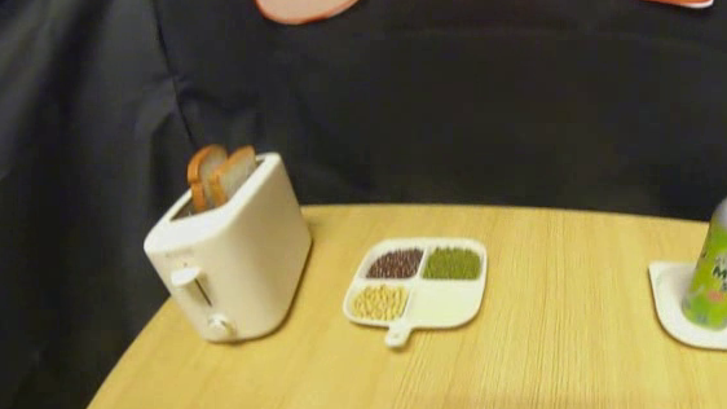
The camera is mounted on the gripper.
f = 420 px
Operator: Compute the depth of point <591, 394> in camera coordinates.
a: 15.4 cm
b: 96.7 cm
c: 52.4 cm
d: 28.4 cm
Robot: d
Operator: How far does point <701, 111> lie from the point of view of this shot?
a: 44.9 cm
b: 22.2 cm
Robot: a
Operator: How far away does point <691, 126> sit from the point where this was shot?
a: 46.7 cm
b: 154.1 cm
c: 25.7 cm
d: 84.9 cm
Robot: a
Operator: How far into the scene is point <250, 225>, counting from the camera?
a: 43.5 cm
b: 26.2 cm
Robot: a
Operator: Pick the farther one: point <506, 185> or point <644, 385>.
a: point <644, 385>
b: point <506, 185>
Robot: b
